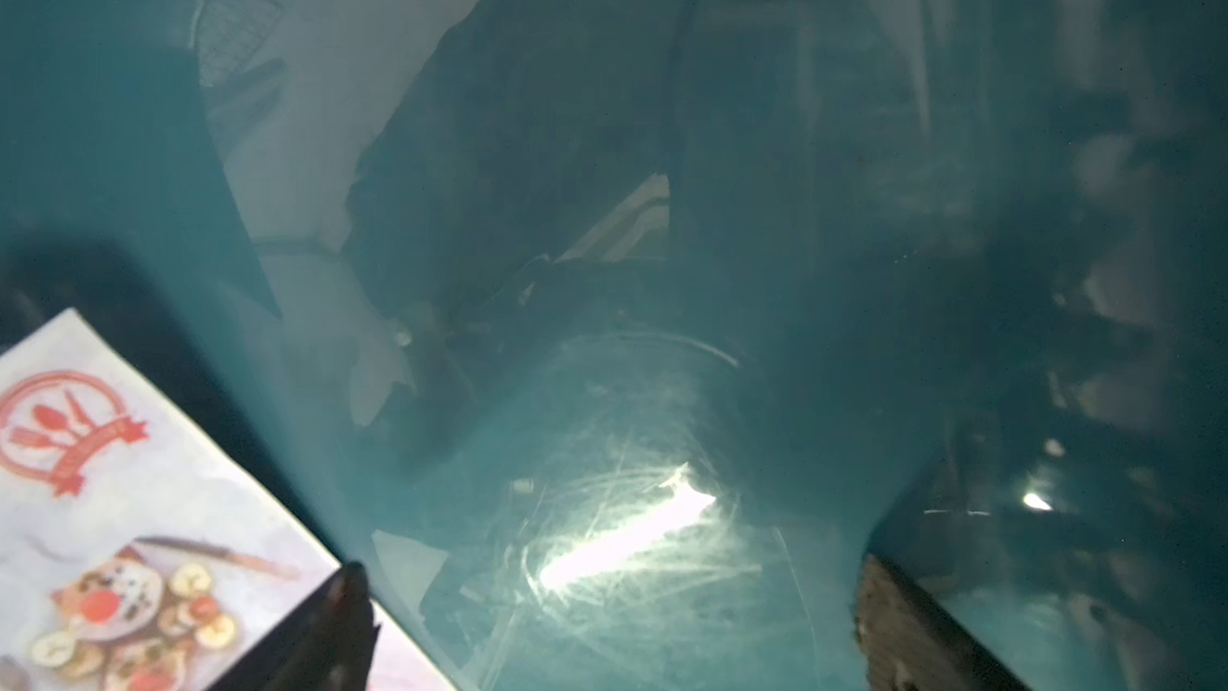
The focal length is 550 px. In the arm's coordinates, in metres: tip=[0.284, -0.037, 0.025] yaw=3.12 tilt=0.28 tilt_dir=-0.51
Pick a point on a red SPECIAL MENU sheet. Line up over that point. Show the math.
Red SPECIAL MENU sheet: pixel (64, 559)
Going straight down, the gripper lands at: (628, 554)
Error right in the picture ≈ -0.096 m
Error up in the picture ≈ 0.004 m
Picture right, in the arm's axes = (cos(yaw), sin(yaw)) = (cos(3.12), sin(3.12)) = (-1.000, 0.022)
Picture up, in the arm's axes = (-sin(yaw), cos(yaw)) = (-0.022, -1.000)
Move = error right × picture right + error up × picture up = -0.096 × (-1.000, 0.022) + 0.004 × (-0.022, -1.000) = (0.096, -0.006) m
Goal = tip + move = (0.284, -0.037) + (0.096, -0.006) = (0.380, -0.043) m
Distance to move = √(0.096² + (-0.006)²) = 0.096 m
Lined up before the move (within 0.02 m)? 0.096 ≥ 0.02, so no
